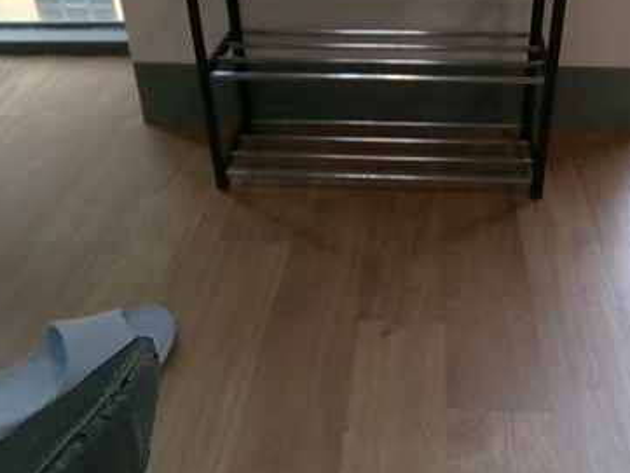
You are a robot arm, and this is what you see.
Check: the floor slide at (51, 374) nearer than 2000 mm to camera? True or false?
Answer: true
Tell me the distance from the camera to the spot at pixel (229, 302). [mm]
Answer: 900
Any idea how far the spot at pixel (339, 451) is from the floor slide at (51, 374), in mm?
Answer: 333
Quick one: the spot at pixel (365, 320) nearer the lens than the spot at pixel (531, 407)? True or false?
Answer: false
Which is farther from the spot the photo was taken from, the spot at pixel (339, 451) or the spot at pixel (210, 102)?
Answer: spot at pixel (210, 102)
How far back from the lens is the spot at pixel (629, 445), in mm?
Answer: 666
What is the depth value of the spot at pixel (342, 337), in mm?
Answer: 832
